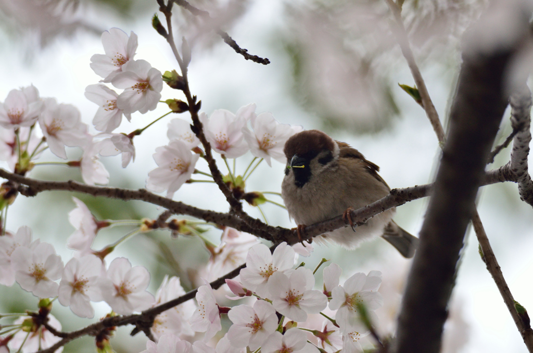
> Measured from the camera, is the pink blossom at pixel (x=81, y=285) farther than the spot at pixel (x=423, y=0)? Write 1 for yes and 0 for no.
1
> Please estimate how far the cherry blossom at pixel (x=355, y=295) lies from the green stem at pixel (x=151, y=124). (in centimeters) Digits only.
15.1
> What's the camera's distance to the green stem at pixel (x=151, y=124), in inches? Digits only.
13.5
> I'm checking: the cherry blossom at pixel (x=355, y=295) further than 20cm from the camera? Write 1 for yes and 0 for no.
1
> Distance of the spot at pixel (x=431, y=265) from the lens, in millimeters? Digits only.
177
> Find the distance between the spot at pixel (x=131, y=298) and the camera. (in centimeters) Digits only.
36.3
